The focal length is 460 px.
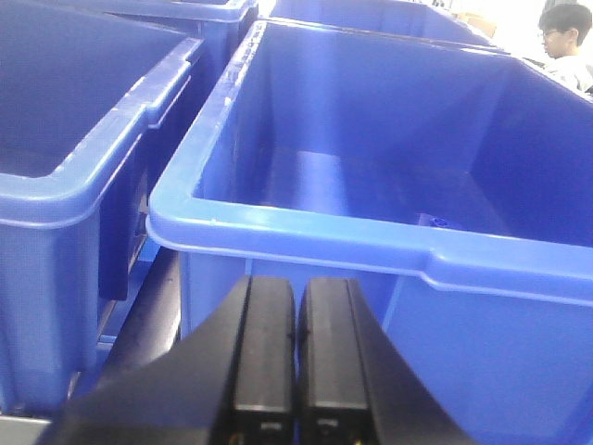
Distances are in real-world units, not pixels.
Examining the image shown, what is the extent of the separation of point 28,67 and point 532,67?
22.05 inches

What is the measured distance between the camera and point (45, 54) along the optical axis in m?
0.47

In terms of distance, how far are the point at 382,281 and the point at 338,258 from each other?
0.081ft

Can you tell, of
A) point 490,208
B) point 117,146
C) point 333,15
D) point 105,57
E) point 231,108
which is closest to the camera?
point 117,146

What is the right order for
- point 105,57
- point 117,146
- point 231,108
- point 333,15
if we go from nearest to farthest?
1. point 117,146
2. point 231,108
3. point 105,57
4. point 333,15

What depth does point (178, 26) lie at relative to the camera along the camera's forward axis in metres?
0.47

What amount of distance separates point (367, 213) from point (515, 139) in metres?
0.20

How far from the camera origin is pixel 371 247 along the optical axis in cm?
18.7

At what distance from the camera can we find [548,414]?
24.7cm

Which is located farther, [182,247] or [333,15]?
[333,15]

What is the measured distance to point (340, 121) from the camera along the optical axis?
0.62 m

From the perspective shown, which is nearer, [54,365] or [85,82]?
[54,365]

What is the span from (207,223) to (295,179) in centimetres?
39.8

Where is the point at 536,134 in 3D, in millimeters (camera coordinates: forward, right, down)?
(503, 274, -75)

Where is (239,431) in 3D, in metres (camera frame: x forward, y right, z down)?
(0.074, -0.007, 0.037)

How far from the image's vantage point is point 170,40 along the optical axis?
1.533 ft

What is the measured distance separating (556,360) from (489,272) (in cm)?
7.5

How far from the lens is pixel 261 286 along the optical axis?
11.5 centimetres

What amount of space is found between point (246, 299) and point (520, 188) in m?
0.49

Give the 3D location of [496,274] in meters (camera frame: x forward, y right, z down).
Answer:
(0.186, 0.085, 0.029)

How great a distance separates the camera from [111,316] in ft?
1.02

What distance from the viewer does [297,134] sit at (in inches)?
24.94

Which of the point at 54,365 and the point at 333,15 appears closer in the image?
the point at 54,365
